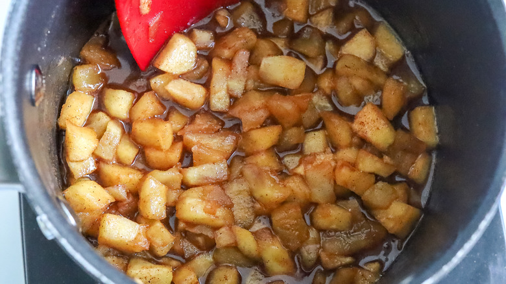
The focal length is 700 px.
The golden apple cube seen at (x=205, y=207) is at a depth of 0.29 meters.
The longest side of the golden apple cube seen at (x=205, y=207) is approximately 0.02 meters.
